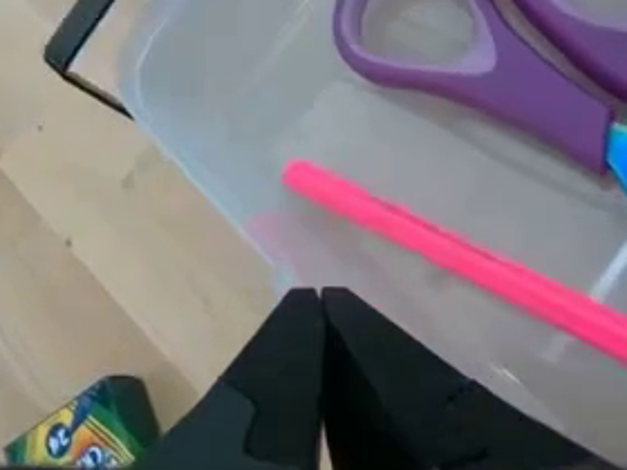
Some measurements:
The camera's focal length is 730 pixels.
Q1. What's the camera's distance to point x=117, y=276 in millimeters? Digits only.
A1. 382

Q2. What distance is point x=554, y=43 from the camera at in millimeters? Digits only.
A2. 149

Q3. Camera distance of point x=368, y=278 in millimeters? Digits only.
A3. 162

Q4. If I'm looking through this camera, how far away is point x=70, y=435 in millimeters? Digits only.
A4. 335

